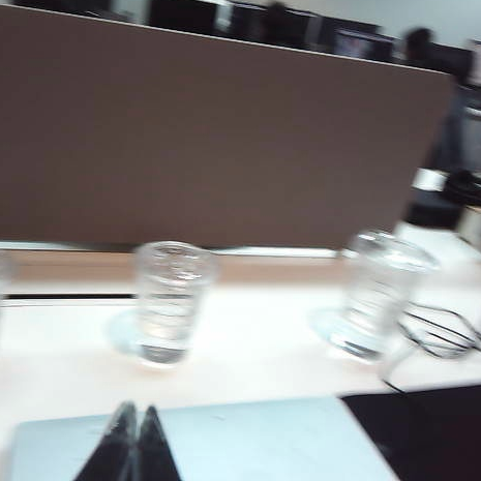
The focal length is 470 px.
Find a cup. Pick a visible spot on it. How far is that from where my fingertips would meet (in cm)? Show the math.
Where the fingertips would meet: pixel (139, 422), depth ≈ 9.5 cm
Cup: pixel (175, 271), depth ≈ 48.8 cm
Ahead = object depth - fingertip depth = 48.8 - 9.5 = 39.3 cm
Right of the fingertips ≈ -0.2 cm
Down from the fingertips ≈ 0.1 cm
Distance = √(ahead² + right² + down²) = √(39.3² + (-0.2)² + 0.1²) = 39.3 cm
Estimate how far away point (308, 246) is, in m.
0.839
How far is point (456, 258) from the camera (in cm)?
96.9
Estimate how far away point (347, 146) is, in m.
0.753
